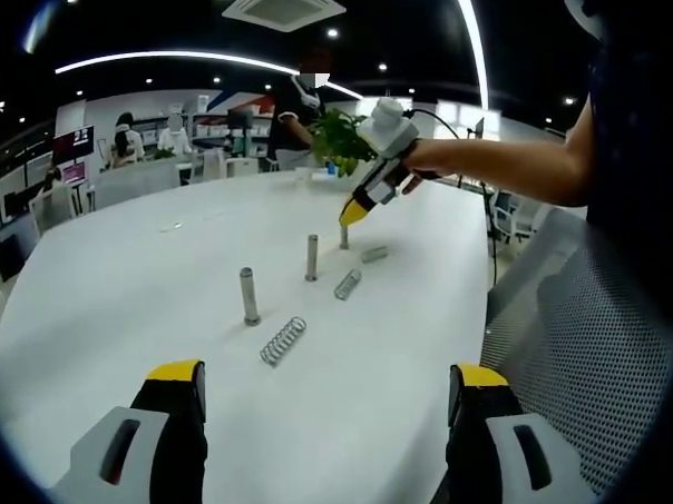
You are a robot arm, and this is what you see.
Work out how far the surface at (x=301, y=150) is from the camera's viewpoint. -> It's 1.389 m away.
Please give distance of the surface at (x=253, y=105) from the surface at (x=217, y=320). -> I'd say 5.215 m.
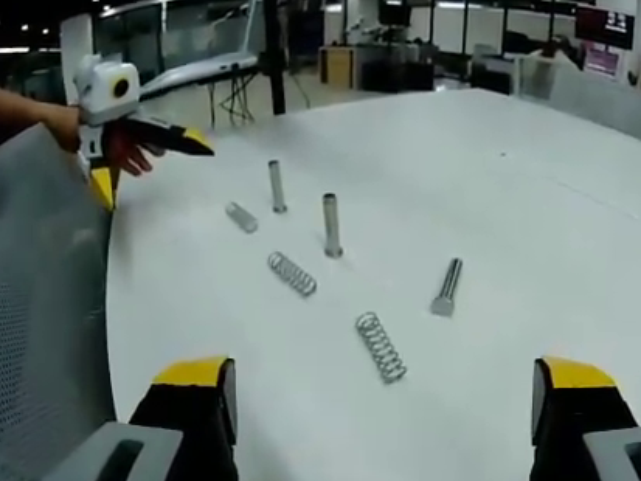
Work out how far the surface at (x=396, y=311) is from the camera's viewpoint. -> It's 0.237 m away.
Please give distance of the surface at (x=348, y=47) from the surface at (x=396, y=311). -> I'd say 5.388 m.
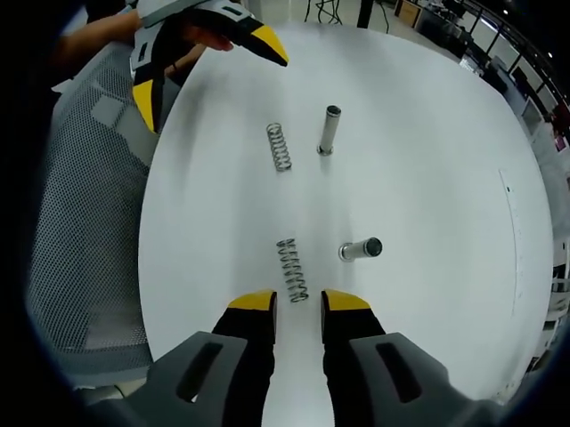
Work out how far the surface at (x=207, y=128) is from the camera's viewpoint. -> It's 0.196 m away.
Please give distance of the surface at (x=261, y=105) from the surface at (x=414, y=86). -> I'd say 0.272 m.
